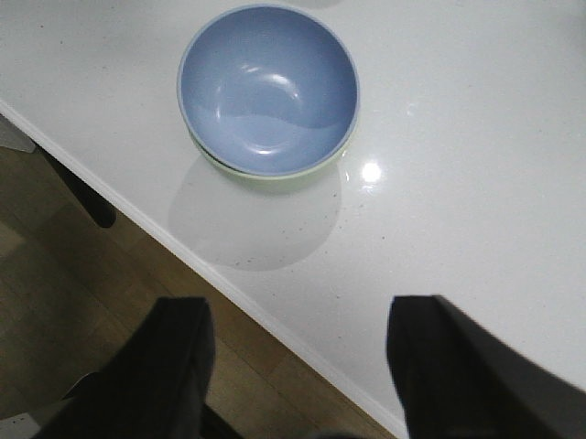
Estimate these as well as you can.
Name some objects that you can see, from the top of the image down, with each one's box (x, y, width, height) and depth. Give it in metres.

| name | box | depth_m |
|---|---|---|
| blue bowl | [178, 5, 180, 172] | 0.392 |
| light green bowl | [191, 135, 159, 47] | 0.317 |

